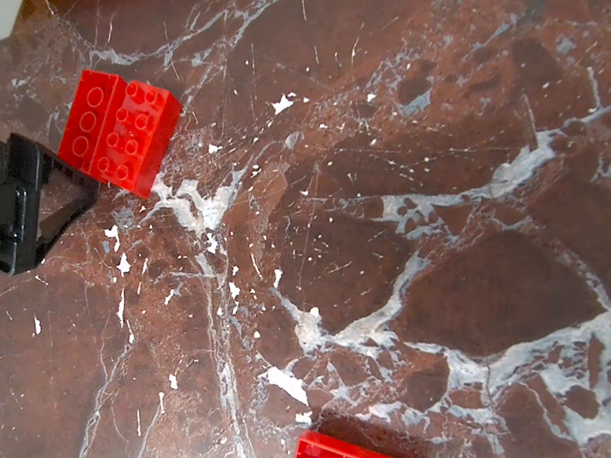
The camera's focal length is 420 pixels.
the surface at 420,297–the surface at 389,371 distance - 4.0 centimetres
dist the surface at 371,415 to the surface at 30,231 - 20.5 centimetres
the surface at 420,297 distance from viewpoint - 23.3 centimetres
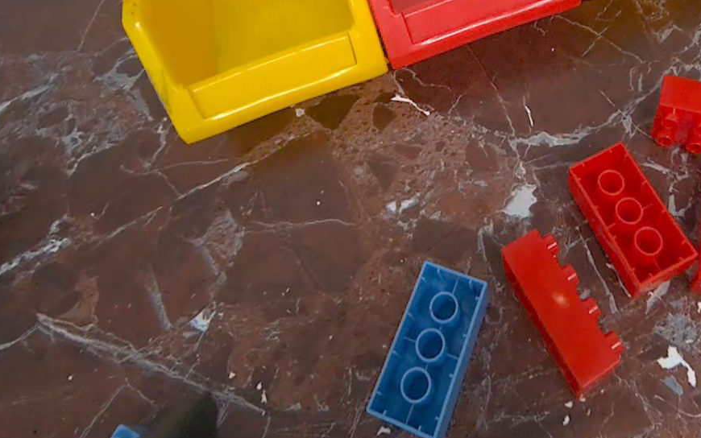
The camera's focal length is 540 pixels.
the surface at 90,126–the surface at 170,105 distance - 9.8 centimetres
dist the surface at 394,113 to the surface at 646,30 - 16.6 centimetres
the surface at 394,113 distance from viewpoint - 32.7 centimetres
